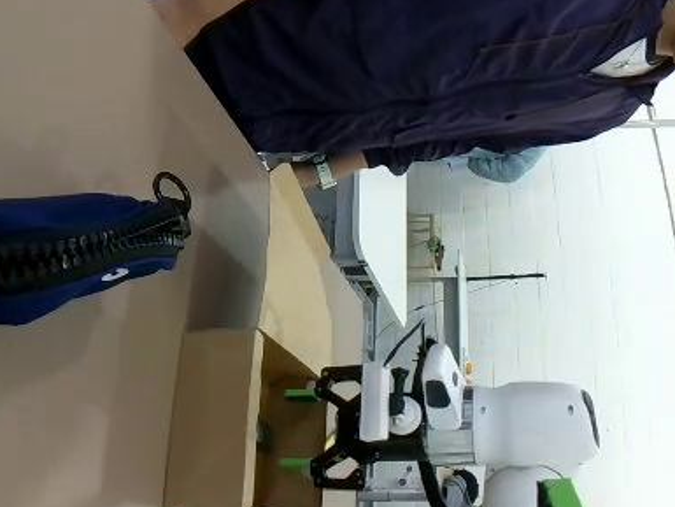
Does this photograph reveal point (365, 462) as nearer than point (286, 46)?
Yes

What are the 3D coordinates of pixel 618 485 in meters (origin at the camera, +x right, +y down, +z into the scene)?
(1.886, 1.514, 3.773)

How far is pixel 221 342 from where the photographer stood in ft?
2.032

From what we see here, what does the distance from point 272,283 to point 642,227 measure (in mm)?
4419

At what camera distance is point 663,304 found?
413.0 centimetres

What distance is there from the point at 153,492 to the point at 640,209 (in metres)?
4.655

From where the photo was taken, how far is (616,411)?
3980mm

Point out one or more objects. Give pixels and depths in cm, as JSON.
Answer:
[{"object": "pouch", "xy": [41, 258], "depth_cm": 32.8}]

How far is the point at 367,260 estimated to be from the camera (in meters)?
1.416

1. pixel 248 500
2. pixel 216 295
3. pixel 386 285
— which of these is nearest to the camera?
pixel 248 500

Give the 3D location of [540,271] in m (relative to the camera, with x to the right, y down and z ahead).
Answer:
(1.511, 0.111, 4.576)

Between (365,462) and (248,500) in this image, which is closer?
(248,500)

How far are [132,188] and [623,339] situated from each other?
4.254 meters

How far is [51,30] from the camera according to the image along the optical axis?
0.455 m

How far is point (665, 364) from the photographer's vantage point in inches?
156.55

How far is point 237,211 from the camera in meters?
0.782

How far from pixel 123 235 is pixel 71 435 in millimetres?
175

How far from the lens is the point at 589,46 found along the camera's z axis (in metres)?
0.745
